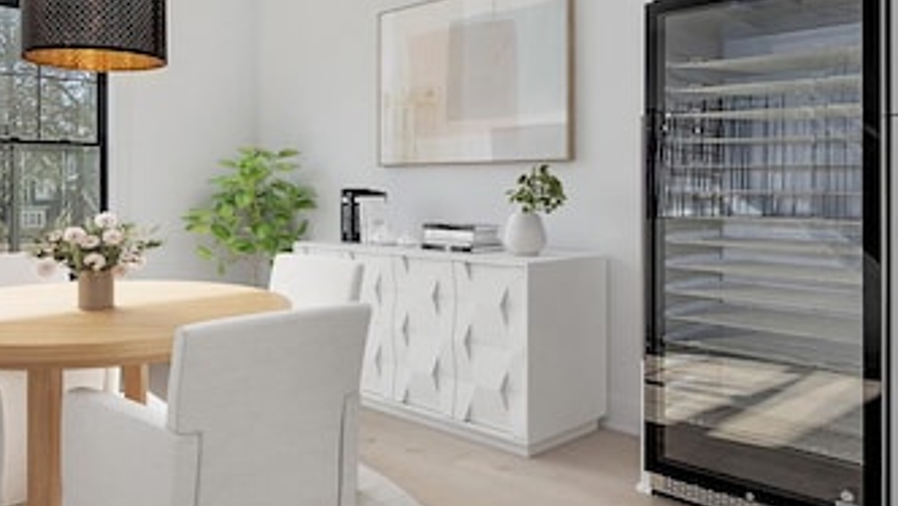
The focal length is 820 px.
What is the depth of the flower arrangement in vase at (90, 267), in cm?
239.5
